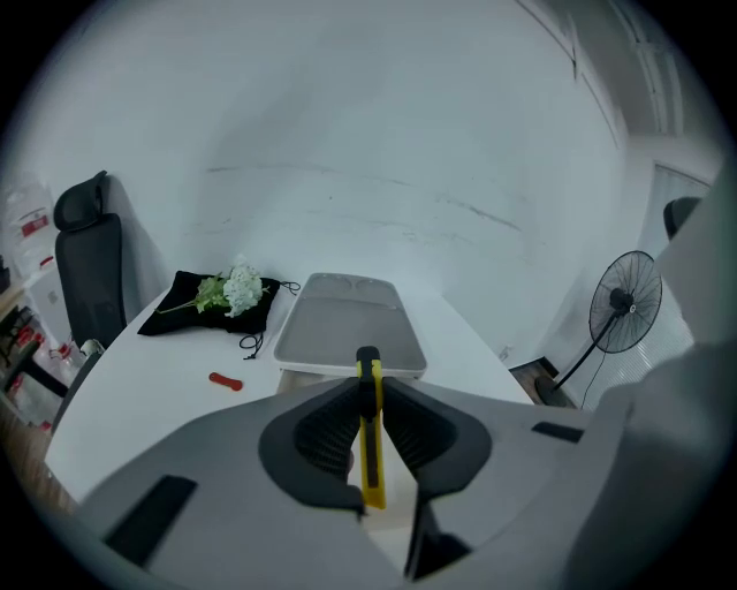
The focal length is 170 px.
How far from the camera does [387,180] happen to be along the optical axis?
1.277 feet

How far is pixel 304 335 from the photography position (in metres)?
0.23

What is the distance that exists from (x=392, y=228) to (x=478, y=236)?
1.028 feet

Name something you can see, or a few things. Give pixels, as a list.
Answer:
- utility knife [369,451]

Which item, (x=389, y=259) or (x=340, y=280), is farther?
(x=389, y=259)

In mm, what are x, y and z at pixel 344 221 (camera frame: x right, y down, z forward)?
(-63, -188, 425)

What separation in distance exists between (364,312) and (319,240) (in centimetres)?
25.5

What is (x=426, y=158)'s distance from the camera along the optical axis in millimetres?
371

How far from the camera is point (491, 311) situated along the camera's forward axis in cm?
73.5

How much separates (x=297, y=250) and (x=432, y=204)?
15.44 inches

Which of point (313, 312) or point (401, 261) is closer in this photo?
point (313, 312)

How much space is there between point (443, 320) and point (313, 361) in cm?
40.1

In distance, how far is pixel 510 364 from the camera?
3.969 feet

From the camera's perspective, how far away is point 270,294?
1.279 ft

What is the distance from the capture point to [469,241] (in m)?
0.52

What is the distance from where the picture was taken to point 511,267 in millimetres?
624

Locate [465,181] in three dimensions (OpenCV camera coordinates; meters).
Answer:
(0.280, -0.330, 0.415)

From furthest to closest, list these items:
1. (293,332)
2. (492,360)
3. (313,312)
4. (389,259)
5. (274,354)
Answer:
(389,259), (492,360), (313,312), (293,332), (274,354)
